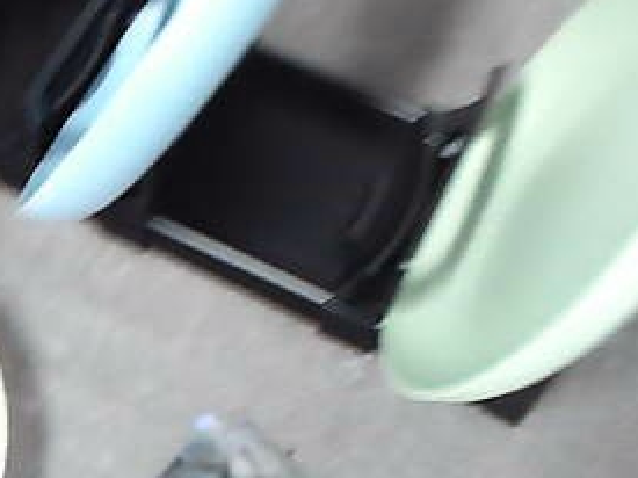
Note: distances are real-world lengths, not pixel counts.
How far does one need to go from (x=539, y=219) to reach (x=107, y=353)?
187 millimetres

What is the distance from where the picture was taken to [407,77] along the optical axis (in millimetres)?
521

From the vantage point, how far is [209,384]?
17.40 inches

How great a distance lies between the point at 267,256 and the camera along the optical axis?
18.30 inches

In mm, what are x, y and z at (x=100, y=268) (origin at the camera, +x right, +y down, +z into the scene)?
(-98, 13, 463)

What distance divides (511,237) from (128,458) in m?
0.179

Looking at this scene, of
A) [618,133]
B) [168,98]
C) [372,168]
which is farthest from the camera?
[372,168]

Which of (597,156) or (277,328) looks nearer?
(597,156)

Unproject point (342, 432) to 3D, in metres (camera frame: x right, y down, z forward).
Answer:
(0.010, 0.081, 0.437)

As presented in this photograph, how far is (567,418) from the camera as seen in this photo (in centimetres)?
44.7

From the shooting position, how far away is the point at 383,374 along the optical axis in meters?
0.450

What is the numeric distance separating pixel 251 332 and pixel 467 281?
0.097 meters

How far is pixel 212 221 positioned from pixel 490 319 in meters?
0.145

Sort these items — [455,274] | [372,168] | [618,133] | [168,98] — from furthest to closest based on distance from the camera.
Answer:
[372,168] > [455,274] > [618,133] > [168,98]

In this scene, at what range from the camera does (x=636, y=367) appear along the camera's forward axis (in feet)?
1.508

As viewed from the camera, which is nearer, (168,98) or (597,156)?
(168,98)

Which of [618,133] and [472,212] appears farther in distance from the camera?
[472,212]

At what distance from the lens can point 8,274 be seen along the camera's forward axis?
1.501ft

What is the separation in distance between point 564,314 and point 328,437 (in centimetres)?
15.5

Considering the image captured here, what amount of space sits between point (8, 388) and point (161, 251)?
0.294 ft

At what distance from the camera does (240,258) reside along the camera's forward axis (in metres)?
0.447

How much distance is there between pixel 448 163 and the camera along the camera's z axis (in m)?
0.472

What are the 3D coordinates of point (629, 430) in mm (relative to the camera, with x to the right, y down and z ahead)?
(128, 80, 447)
